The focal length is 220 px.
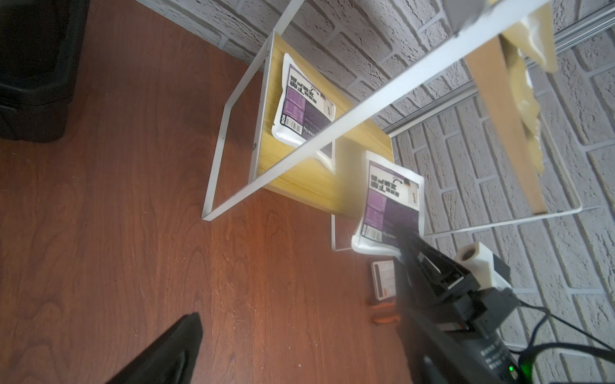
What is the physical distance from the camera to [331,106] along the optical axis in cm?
30.6

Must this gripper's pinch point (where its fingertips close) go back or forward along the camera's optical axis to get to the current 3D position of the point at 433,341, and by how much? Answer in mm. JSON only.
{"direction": "back", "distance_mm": 22}

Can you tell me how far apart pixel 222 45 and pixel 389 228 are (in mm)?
441

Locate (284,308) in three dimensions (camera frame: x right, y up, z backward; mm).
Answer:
(-31, -177, -369)

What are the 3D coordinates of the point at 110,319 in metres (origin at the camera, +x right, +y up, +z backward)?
(-0.204, -0.122, -0.228)

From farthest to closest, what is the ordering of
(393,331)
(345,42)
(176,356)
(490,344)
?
(393,331), (345,42), (490,344), (176,356)

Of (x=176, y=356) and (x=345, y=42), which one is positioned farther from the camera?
(x=345, y=42)

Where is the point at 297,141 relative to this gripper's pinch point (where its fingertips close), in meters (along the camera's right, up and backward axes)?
(-0.006, 0.106, -0.139)

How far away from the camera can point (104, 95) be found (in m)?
0.274

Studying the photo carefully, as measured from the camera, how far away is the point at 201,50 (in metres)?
0.384

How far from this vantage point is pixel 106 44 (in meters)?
0.289

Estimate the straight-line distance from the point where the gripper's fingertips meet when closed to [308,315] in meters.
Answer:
0.341

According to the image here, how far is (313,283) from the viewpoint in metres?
0.424

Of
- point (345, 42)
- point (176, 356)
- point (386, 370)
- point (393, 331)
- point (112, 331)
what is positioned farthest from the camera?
point (393, 331)

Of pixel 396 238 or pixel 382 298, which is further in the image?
pixel 382 298

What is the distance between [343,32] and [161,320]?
542 mm

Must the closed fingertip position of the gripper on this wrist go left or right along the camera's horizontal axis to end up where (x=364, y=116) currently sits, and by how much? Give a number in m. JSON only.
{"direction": "right", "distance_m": 0.035}

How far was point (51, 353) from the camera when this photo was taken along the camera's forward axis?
19.7cm

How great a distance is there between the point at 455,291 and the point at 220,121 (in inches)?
15.57

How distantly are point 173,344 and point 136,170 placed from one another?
0.923 feet

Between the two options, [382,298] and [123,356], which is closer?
[123,356]

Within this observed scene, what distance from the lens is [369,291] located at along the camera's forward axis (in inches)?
21.07

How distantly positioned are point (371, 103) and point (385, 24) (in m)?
0.438

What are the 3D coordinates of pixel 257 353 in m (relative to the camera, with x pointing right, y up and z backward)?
(-0.068, -0.217, -0.320)

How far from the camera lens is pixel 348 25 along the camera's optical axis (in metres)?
0.421

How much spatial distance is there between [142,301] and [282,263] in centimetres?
20.4

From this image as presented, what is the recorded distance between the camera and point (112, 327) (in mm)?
228
